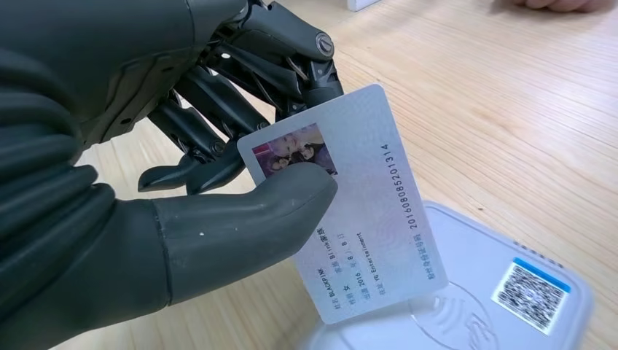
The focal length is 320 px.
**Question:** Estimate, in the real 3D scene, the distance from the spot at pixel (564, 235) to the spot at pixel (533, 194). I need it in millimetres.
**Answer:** approximately 27 mm

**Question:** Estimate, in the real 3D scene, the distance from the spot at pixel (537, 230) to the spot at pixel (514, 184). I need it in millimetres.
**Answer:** approximately 30 mm

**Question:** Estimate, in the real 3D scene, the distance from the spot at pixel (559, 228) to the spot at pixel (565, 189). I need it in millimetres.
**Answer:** approximately 27 mm

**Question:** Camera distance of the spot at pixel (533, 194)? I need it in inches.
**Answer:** approximately 6.8 in

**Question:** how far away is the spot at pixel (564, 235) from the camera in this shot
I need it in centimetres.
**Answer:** approximately 15.6 cm

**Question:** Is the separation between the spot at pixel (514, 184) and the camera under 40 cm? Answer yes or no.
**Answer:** yes

